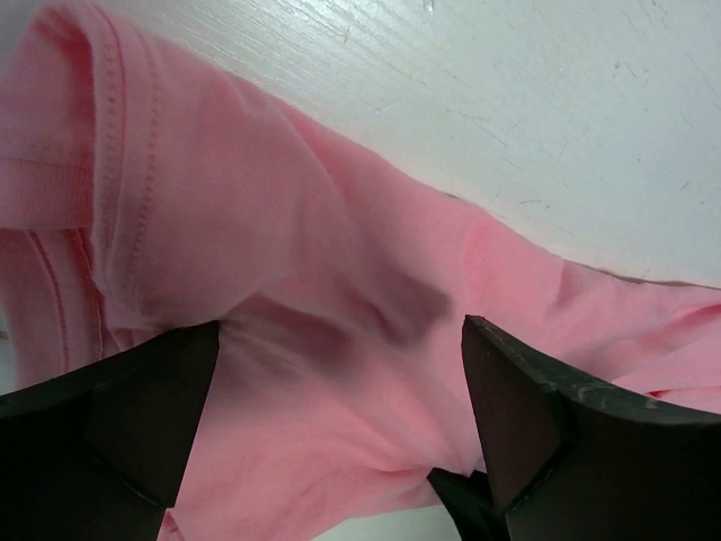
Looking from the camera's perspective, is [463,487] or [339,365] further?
[463,487]

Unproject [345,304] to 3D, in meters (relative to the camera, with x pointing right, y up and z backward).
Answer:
(-0.002, -0.010, -0.155)

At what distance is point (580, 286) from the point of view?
0.683ft

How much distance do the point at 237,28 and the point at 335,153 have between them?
4.0 centimetres

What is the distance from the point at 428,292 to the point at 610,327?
0.441 ft

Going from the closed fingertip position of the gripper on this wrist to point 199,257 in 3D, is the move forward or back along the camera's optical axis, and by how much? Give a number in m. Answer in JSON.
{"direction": "back", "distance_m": 0.030}

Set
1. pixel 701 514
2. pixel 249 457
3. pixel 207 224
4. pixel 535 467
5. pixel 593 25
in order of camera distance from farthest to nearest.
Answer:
pixel 249 457 > pixel 593 25 > pixel 207 224 > pixel 535 467 > pixel 701 514

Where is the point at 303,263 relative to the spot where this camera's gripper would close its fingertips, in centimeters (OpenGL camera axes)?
(-1.0, 2.0, 1.1)

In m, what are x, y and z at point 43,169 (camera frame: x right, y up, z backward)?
(-0.072, 0.025, -0.102)

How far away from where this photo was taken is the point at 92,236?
110mm

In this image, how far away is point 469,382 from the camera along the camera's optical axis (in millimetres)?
139

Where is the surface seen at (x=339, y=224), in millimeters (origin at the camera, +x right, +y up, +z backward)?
(-4, 15, -137)

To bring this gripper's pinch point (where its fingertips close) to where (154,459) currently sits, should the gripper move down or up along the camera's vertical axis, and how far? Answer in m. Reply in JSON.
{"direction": "down", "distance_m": 0.028}

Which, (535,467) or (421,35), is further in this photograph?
(421,35)

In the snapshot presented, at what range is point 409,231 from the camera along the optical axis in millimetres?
147

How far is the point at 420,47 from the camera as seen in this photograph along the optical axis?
124mm

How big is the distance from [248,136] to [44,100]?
0.04m

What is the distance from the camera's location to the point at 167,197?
0.357ft

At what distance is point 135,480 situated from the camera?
0.316 feet

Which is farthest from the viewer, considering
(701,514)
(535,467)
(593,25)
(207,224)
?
(593,25)

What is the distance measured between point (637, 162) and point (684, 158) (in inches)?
1.15

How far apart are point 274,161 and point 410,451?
16.4 cm

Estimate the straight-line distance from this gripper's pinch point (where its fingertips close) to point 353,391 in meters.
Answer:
0.05

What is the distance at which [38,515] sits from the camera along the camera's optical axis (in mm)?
71

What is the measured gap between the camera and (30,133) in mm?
98

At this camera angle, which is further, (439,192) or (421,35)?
(439,192)

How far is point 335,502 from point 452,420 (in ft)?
0.24
